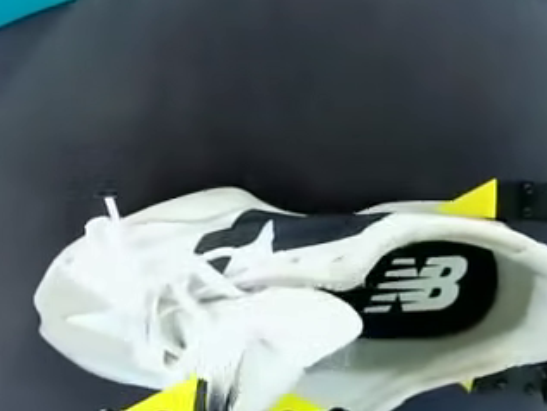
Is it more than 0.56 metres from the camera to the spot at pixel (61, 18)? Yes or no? no
